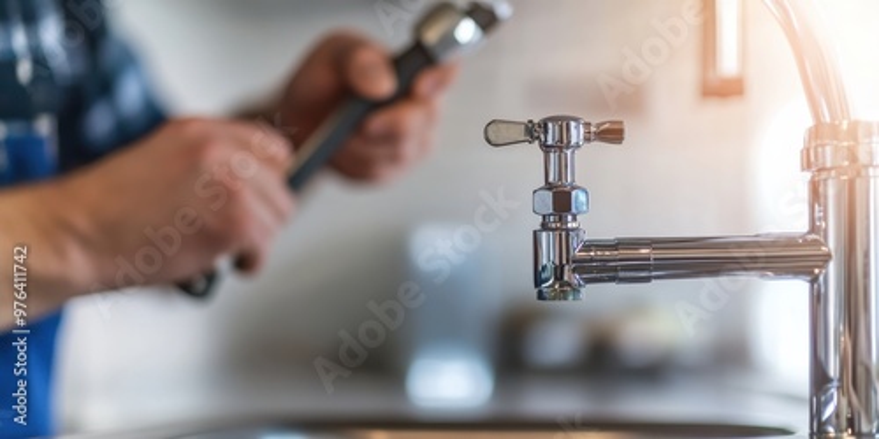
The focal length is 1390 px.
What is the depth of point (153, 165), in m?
0.76
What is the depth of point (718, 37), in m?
0.80
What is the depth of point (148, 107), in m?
0.80
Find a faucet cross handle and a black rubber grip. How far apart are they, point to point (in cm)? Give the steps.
Faucet cross handle: at (554, 132), depth ≈ 65.0 cm
Black rubber grip: at (333, 141), depth ≈ 79.2 cm
Difference in the image plane ≈ 11.5 cm
Depth difference = 79.2 - 65.0 = 14.2 cm
Distance = √(difference in the image plane² + depth difference²) = √(11.5² + 14.2²) = 18.3 cm
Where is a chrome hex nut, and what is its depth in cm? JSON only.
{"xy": [561, 201], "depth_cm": 64.9}
